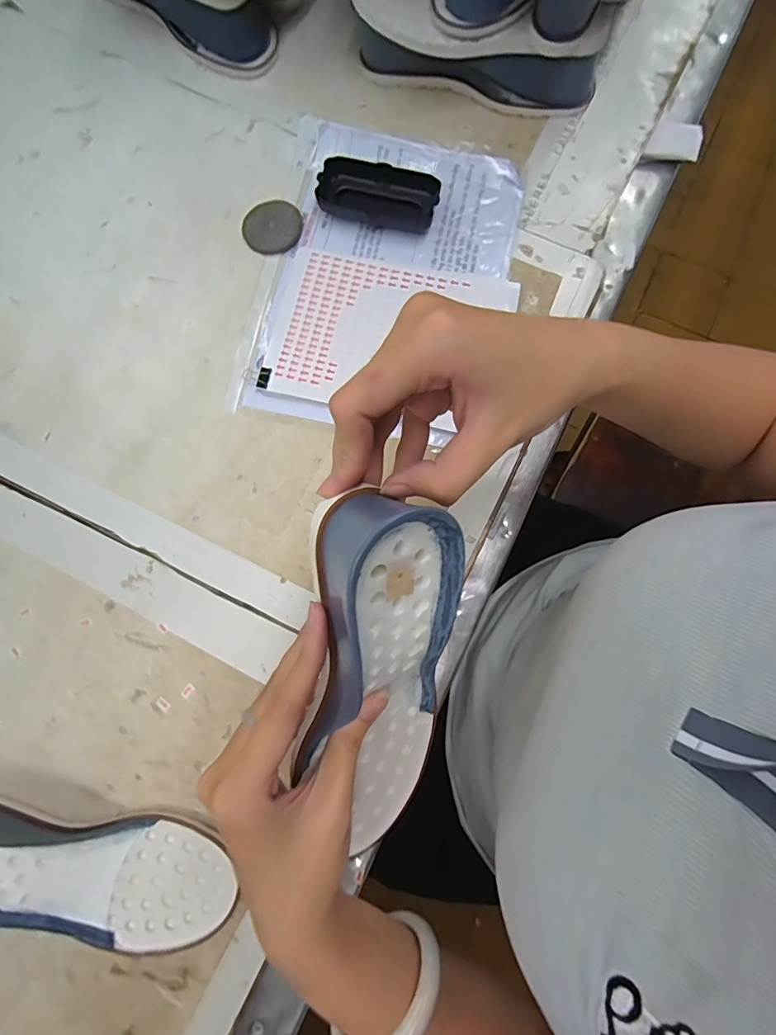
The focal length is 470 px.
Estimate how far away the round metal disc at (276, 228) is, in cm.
45.5
